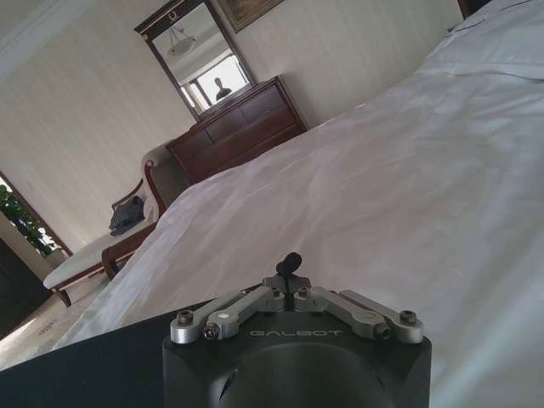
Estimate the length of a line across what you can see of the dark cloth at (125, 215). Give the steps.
Actual span ≈ 39.9 cm
Edges: (109, 225), (143, 205)
Span in pixels = √((143 - 109)² + (225 - 205)²) = 39 px
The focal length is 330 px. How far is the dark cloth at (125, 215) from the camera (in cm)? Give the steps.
Distance from the camera = focal length · actual span / span in pixels = 330 · 39.9 / 39 = 337.6 cm
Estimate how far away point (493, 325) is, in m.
0.25
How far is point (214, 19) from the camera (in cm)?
295.6
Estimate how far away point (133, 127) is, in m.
3.47
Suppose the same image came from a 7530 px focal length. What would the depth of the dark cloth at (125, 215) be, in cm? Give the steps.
Distance from the camera = focal length · actual span / span in pixels = 7530 · 39.9 / 39 = 7703.8 cm
